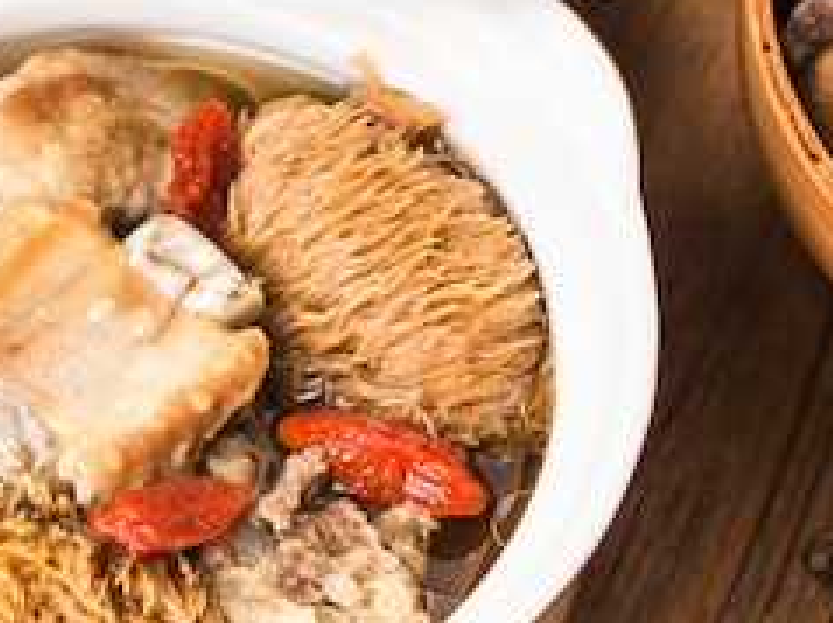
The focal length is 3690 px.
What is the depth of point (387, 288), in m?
0.523
